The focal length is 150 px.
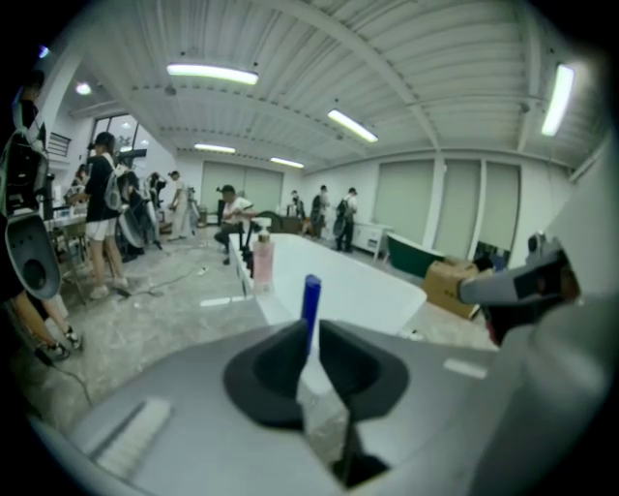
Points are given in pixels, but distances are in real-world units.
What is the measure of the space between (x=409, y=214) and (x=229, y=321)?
12.809 feet

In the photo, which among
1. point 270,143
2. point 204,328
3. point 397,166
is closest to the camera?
point 204,328

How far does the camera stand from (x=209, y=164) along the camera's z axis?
3.812 meters

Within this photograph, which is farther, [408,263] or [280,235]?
[408,263]

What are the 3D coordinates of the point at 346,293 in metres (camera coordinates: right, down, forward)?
(0.233, 0.292, 0.899)

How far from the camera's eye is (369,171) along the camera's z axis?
3.725 m

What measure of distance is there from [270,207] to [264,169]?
1.382m

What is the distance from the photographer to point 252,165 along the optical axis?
4456 mm

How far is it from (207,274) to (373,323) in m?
1.848

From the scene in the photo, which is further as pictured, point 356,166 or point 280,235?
point 356,166

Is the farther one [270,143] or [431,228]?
[270,143]

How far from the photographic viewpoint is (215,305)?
111.6 cm

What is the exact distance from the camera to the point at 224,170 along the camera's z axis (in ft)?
13.258

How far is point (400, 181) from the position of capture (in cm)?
312.5

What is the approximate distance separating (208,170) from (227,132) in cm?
150.7

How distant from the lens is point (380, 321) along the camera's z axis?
2.047 feet

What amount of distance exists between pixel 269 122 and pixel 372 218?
11.803 feet

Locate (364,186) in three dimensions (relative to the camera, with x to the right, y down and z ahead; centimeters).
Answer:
(156.8, -179.2, 394.0)

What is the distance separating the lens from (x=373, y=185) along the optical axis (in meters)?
3.698

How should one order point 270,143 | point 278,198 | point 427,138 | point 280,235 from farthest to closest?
point 278,198 → point 270,143 → point 427,138 → point 280,235

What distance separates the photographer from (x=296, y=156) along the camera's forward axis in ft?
14.329

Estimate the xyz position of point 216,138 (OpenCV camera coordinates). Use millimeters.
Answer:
(-2614, -3045, 3059)

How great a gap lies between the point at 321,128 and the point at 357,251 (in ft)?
10.098
